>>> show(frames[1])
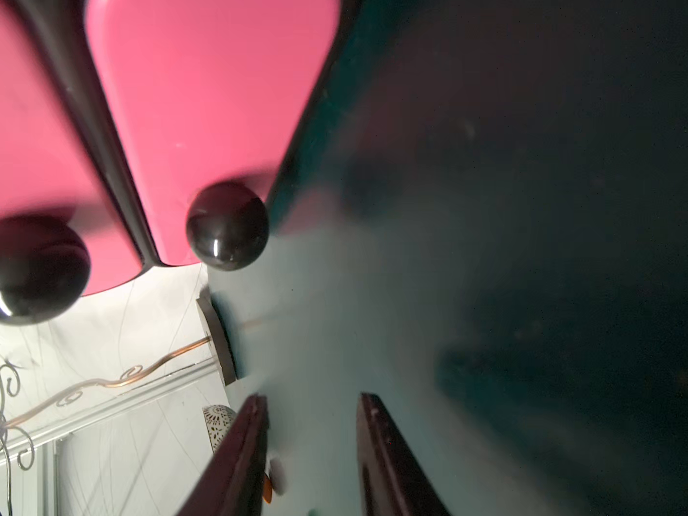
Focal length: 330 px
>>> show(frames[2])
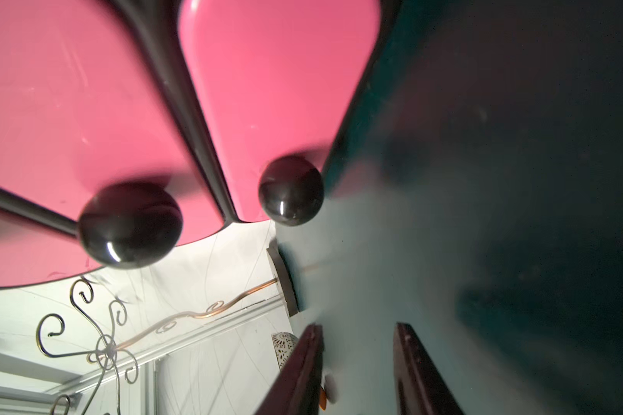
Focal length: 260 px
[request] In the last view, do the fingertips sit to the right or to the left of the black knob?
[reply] right
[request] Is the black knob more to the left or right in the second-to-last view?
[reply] left
